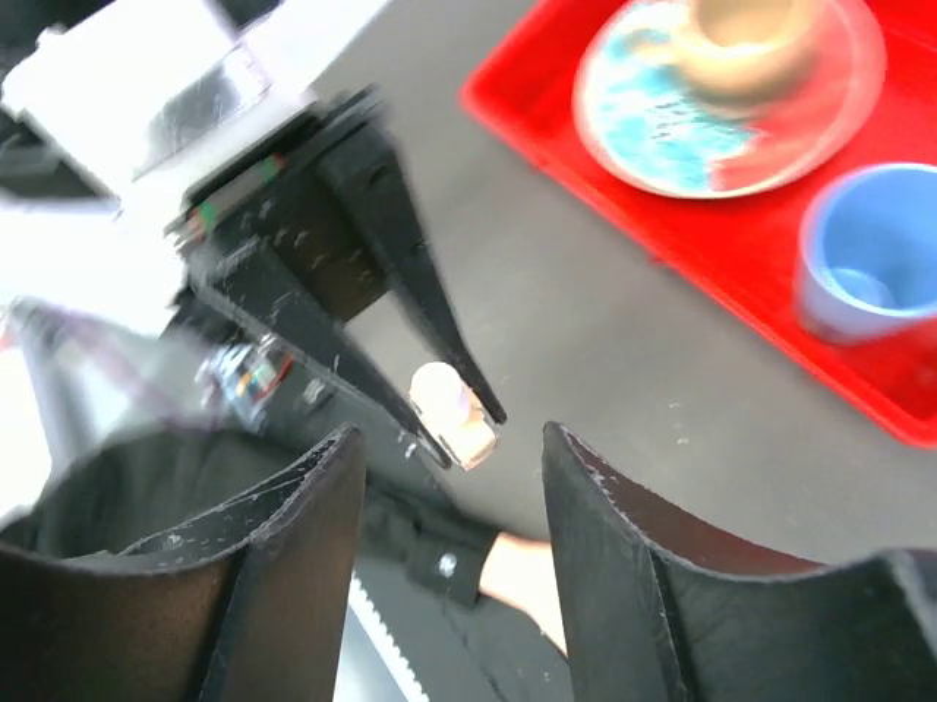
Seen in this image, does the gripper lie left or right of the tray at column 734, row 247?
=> Left.
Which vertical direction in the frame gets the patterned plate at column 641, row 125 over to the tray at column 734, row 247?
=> Down.
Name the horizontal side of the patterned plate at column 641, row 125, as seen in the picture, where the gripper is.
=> Left.
